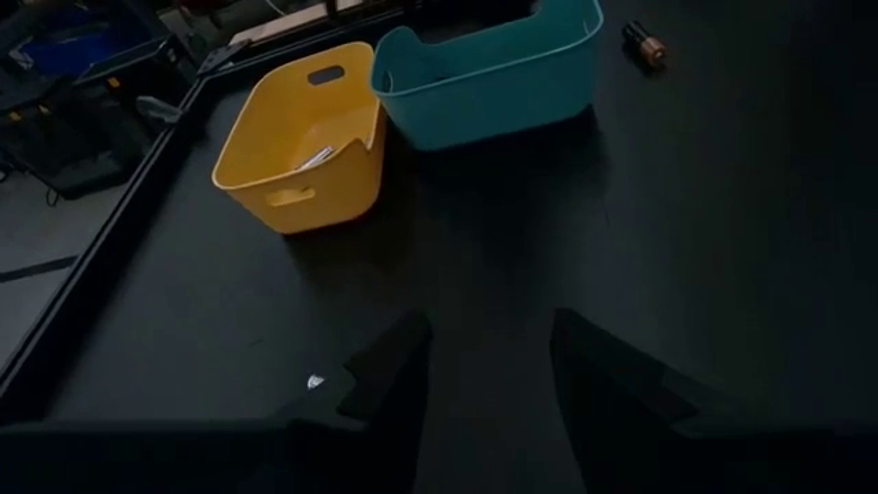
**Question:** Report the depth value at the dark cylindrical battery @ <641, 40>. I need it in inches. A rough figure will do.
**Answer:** 13 in

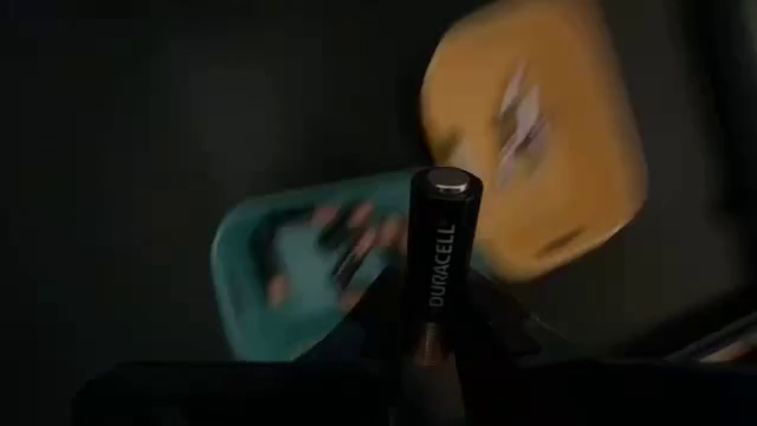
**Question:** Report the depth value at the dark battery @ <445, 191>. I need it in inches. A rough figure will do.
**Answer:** 3 in

